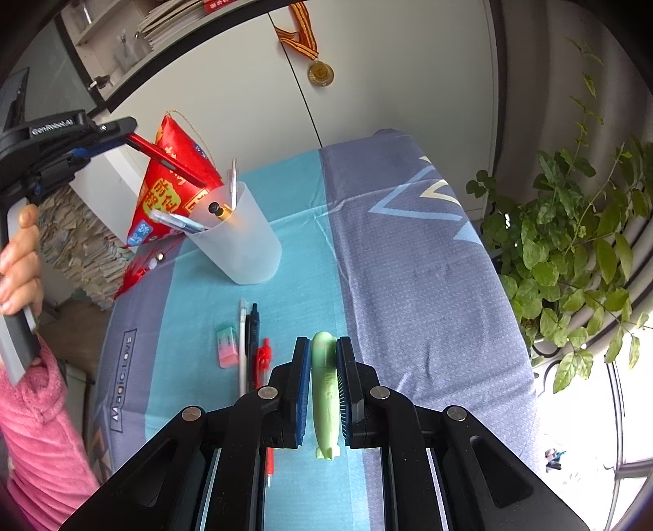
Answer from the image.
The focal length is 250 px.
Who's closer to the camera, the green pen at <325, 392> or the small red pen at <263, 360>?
green pen

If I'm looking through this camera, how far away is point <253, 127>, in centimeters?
53.4

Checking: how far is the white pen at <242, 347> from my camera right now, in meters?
0.231

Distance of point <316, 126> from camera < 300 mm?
No

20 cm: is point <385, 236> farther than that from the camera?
Yes

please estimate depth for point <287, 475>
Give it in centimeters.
15.7

